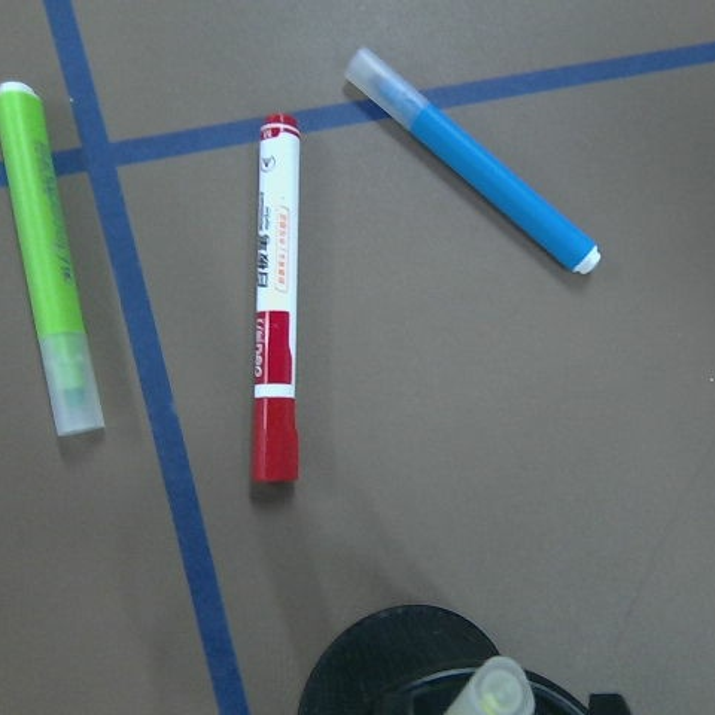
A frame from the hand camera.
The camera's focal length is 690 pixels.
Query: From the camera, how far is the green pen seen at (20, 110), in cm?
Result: 25.4
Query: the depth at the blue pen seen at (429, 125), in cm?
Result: 28.8
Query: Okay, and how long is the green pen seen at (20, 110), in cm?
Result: 13.2
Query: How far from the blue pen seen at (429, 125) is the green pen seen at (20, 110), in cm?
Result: 15.4
